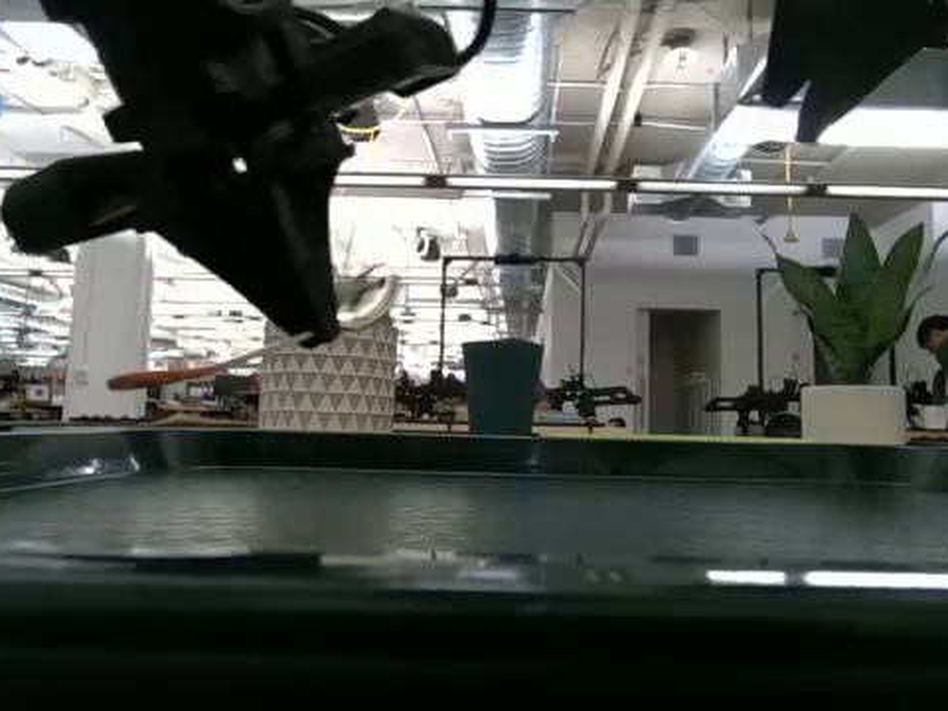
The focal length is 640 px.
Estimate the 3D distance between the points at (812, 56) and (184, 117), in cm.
25.5
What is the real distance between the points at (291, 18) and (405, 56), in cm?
10.9
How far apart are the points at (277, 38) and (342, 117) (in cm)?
6.1
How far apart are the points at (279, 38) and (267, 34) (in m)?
0.006
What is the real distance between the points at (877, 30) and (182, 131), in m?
0.322
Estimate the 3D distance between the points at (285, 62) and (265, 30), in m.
0.014
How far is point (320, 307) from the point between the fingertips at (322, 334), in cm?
1.5
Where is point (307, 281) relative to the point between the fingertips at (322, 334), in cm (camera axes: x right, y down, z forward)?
0.0, -2.0, -2.0
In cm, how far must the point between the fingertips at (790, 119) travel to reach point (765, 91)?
3.0
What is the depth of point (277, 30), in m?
0.250
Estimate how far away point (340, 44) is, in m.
0.195
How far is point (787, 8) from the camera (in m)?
0.272
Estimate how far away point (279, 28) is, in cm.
24.9
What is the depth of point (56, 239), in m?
0.247
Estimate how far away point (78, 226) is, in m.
0.247
